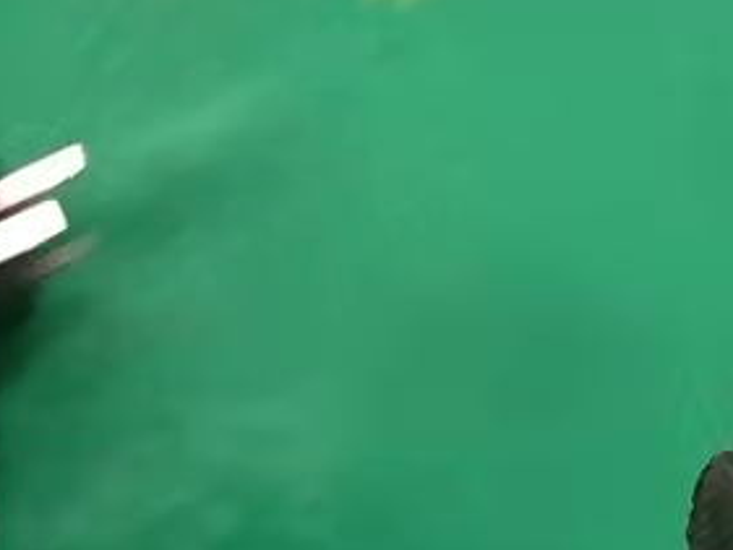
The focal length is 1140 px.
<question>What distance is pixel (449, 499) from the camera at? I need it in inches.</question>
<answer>8.1 inches</answer>
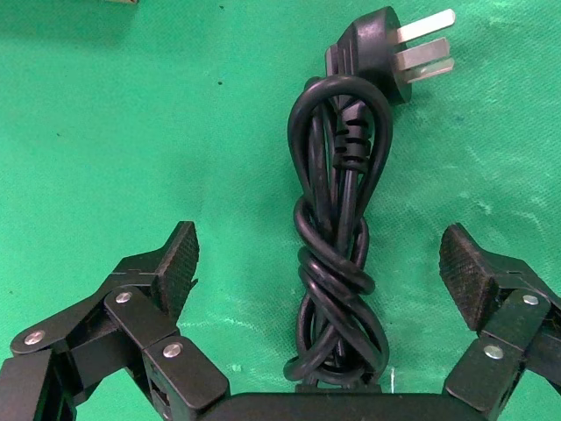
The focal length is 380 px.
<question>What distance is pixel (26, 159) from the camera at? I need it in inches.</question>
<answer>7.5 inches</answer>
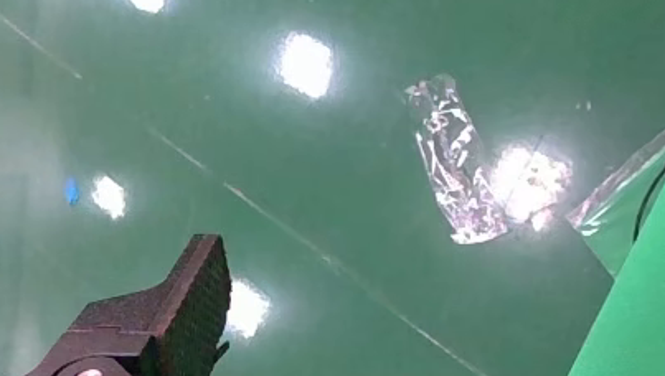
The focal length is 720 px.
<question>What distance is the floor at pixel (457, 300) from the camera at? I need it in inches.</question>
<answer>12.6 inches</answer>
